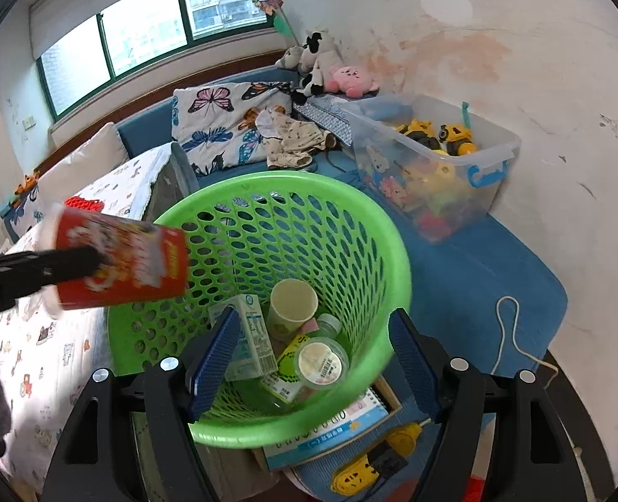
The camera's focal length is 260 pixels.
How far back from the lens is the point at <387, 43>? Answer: That's 68.4 centimeters.
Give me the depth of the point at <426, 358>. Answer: Depth: 7.7 centimeters.
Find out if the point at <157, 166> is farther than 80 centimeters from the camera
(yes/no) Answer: no
